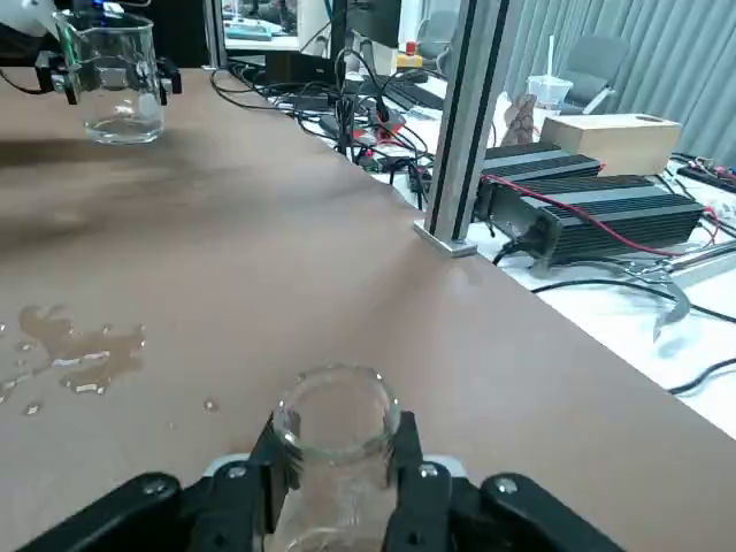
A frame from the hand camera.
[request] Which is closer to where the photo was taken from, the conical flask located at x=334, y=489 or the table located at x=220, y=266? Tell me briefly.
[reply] Should be the conical flask.
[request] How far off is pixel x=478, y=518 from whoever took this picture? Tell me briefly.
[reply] 9.9 centimeters, roughly.
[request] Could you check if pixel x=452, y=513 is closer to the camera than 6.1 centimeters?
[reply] Nope
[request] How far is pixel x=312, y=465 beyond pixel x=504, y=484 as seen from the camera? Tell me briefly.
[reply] 2.5 centimeters farther.
